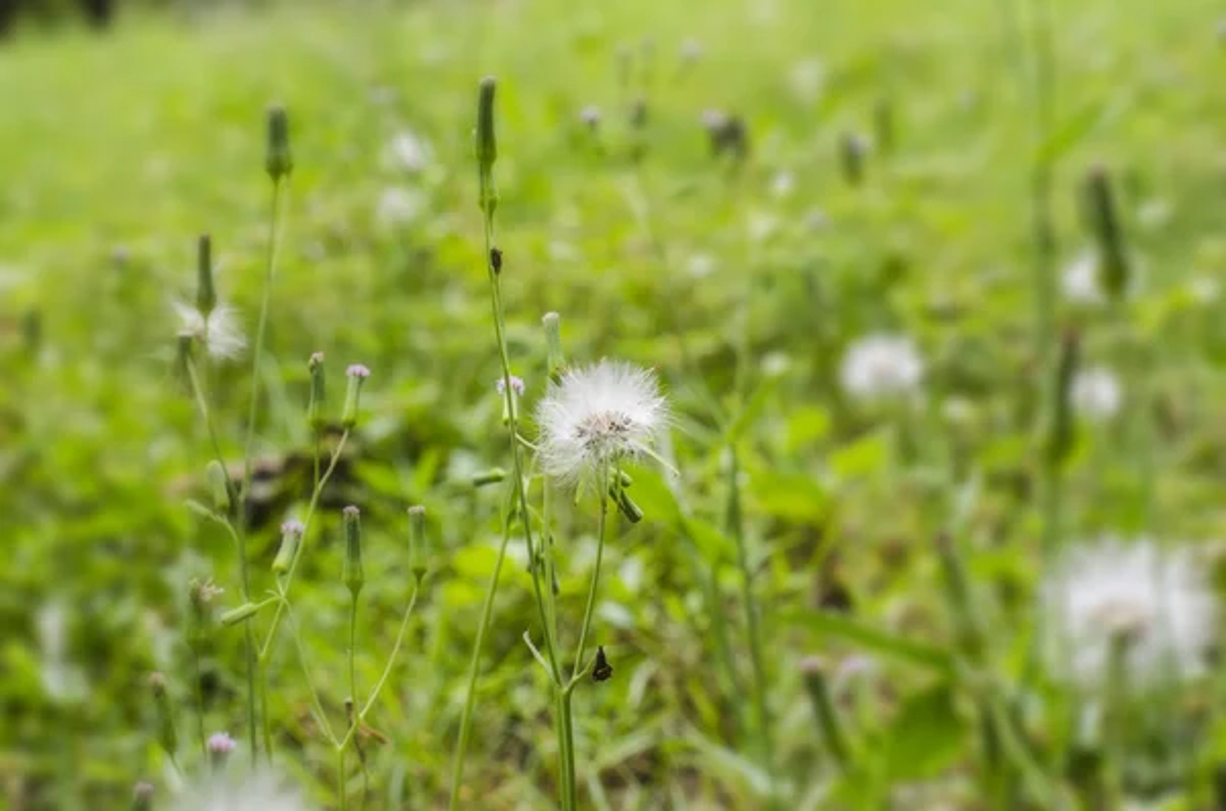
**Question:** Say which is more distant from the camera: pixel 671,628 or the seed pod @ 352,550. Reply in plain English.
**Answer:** Looking at pixel 671,628 and the seed pod @ 352,550, the one further back is pixel 671,628.

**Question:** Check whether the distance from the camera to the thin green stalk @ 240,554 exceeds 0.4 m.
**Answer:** no

